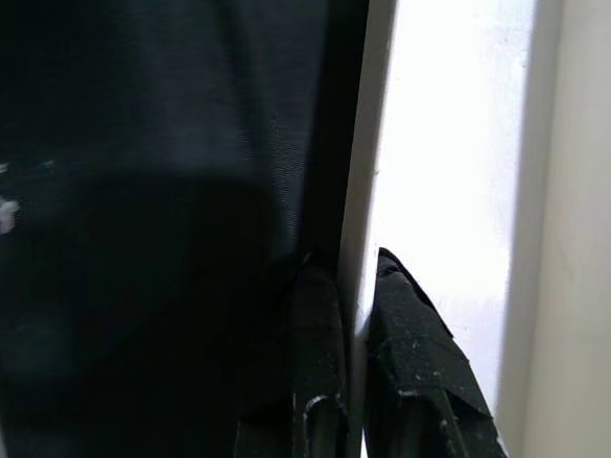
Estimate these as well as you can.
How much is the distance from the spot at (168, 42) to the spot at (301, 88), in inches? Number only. 1.4
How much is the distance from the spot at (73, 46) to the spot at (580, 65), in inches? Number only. 6.2
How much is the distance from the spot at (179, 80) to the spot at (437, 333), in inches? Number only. 3.3
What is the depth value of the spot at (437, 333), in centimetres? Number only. 7.0
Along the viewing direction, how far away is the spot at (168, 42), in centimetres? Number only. 10.5
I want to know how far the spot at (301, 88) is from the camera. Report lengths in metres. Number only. 0.108
